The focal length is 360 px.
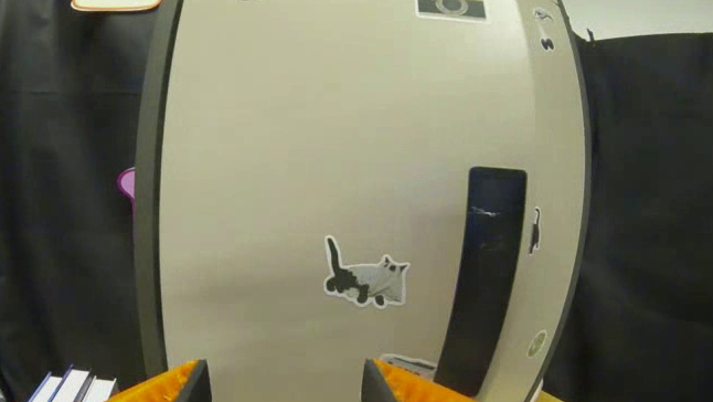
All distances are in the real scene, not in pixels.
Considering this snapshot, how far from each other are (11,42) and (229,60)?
0.561 m

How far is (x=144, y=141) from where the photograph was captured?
221mm

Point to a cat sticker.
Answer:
[368, 278]

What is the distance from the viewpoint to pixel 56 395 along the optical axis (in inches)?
10.61

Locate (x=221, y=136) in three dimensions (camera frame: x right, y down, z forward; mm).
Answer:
(-94, -53, 233)

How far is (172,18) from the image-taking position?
0.218m

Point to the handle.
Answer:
[487, 273]

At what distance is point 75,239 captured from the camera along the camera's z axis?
1.506ft

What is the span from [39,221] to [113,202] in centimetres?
15.2

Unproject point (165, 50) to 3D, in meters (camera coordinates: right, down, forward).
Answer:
(-0.139, -0.135, 0.218)

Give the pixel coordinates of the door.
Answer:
(332,196)

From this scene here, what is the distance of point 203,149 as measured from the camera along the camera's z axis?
231mm

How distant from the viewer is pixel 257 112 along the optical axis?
0.237 meters

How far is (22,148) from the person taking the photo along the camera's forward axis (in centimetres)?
39.2

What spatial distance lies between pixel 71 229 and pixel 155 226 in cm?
40.5

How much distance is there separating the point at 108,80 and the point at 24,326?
547 mm

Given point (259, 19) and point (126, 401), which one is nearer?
point (126, 401)

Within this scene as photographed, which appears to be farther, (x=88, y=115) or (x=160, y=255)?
(x=88, y=115)

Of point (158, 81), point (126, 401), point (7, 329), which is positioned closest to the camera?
point (126, 401)

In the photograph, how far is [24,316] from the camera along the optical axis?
39.2 cm
